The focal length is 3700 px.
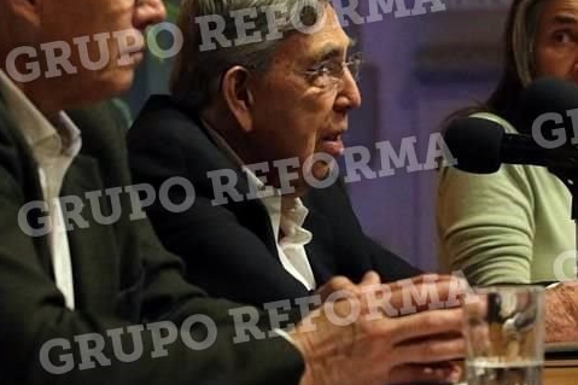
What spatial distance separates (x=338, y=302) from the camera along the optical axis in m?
3.88

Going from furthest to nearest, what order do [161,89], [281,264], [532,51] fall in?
[161,89] → [532,51] → [281,264]

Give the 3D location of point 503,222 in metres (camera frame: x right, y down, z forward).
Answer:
(0.40, 0.06, 6.83)

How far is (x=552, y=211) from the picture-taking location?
708cm

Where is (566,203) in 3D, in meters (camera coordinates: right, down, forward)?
(0.54, 0.02, 7.21)

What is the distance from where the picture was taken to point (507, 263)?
6.71 m

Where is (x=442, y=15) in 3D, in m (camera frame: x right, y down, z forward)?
(0.47, -0.54, 11.32)

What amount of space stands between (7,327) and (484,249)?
3298 millimetres

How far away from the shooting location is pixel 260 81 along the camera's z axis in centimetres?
583

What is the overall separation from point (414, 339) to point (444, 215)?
3300mm

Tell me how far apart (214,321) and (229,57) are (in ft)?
4.70

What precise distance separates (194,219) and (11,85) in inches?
49.7

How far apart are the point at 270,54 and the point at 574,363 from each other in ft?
4.52

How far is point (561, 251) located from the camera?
23.4ft

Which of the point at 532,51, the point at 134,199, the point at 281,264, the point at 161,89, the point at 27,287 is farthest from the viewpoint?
the point at 161,89

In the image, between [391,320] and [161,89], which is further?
[161,89]

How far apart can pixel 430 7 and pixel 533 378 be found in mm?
8042

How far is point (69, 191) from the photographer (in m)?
4.35

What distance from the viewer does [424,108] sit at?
11.3 meters

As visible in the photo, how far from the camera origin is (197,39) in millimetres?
5843

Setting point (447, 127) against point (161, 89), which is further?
point (161, 89)

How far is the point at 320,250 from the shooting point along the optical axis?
605 cm

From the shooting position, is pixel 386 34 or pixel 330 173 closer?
pixel 330 173
